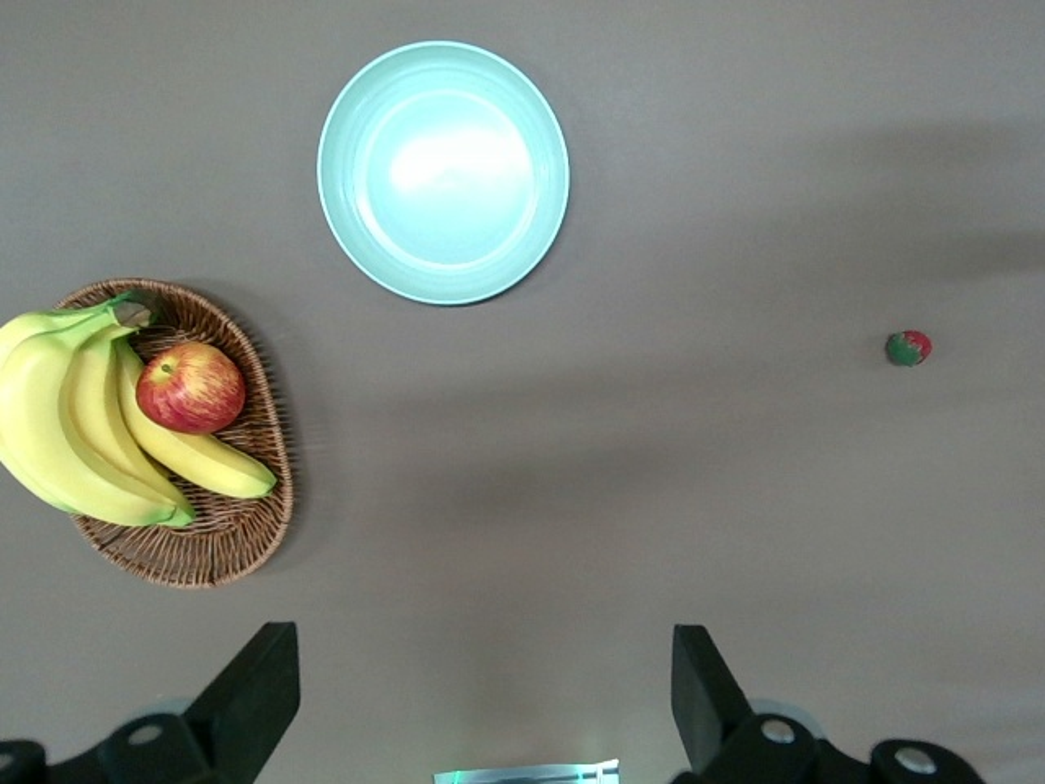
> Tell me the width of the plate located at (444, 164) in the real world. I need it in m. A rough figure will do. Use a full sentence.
For the plate located at (444, 164), the width is 0.20 m.
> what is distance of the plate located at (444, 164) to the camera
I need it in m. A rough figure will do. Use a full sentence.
The plate located at (444, 164) appears at a camera distance of 0.51 m.
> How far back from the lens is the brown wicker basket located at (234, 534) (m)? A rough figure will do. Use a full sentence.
The brown wicker basket located at (234, 534) is at a depth of 0.58 m.
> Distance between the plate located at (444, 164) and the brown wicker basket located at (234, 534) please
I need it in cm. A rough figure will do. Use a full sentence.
From the plate located at (444, 164) to the brown wicker basket located at (234, 534) it is 38 cm.
